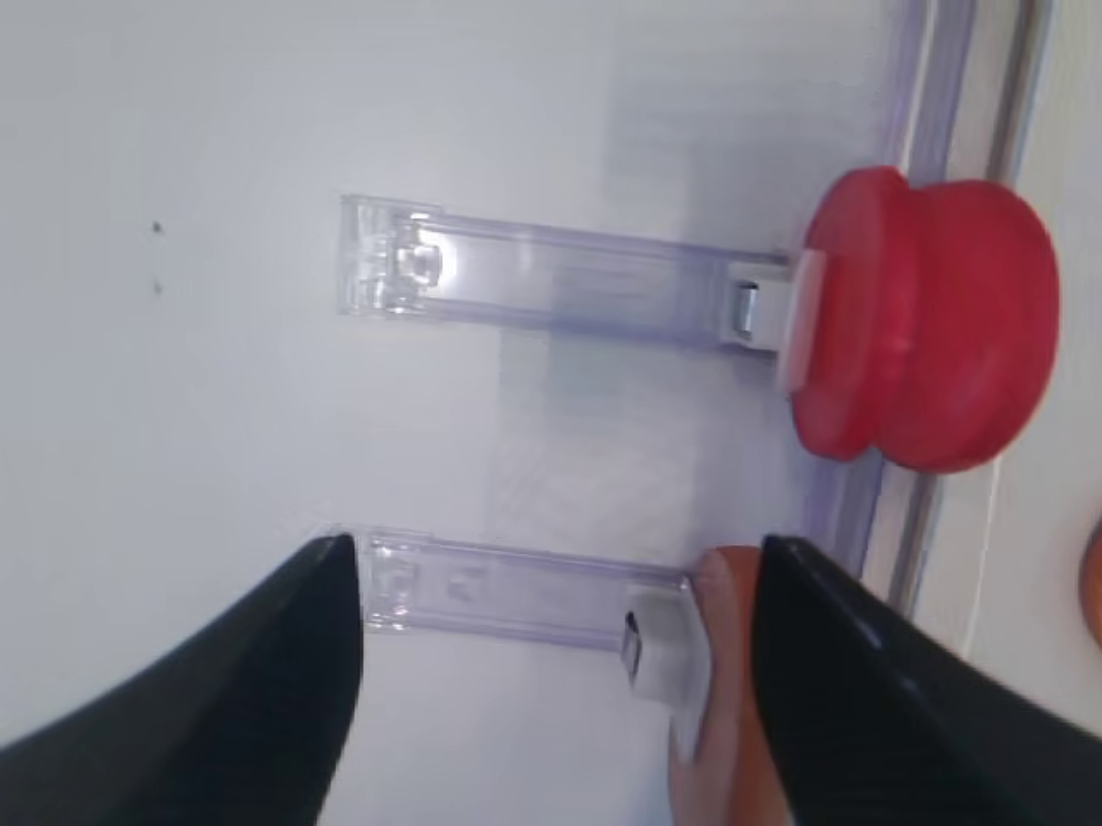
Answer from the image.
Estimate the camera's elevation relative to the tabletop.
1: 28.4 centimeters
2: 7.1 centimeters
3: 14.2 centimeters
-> 1
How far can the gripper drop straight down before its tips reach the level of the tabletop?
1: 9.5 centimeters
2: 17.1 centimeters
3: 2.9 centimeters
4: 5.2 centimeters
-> 2
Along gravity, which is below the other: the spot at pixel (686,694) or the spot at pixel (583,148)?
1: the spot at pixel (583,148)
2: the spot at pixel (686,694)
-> 1
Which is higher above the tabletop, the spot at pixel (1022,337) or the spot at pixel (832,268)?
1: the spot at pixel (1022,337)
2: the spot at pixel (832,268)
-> 1
